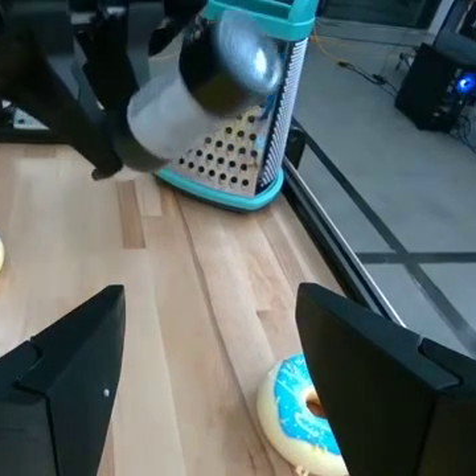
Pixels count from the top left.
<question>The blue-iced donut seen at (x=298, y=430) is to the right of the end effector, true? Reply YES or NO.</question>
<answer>YES</answer>
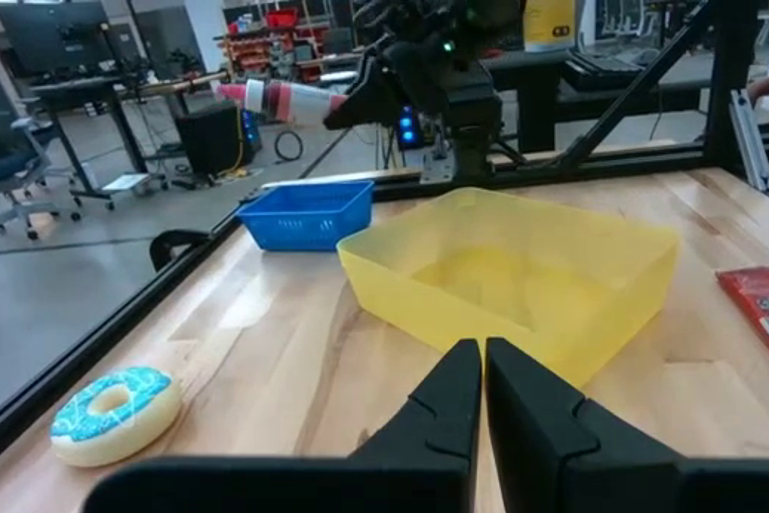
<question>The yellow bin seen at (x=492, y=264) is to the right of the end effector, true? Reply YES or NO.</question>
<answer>YES</answer>
